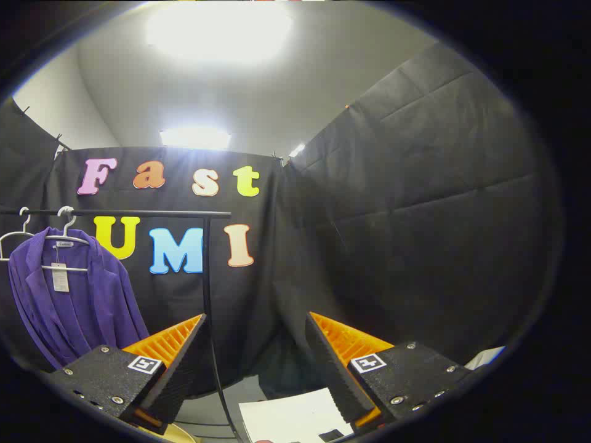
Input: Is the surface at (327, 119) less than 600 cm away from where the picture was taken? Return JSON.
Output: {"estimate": true}
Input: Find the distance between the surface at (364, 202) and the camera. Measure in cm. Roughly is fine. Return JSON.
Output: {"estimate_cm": 71}
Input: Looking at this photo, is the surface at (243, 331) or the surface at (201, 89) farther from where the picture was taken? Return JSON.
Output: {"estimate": "surface at (201, 89)"}
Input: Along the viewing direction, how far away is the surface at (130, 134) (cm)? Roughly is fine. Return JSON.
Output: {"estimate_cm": 225}
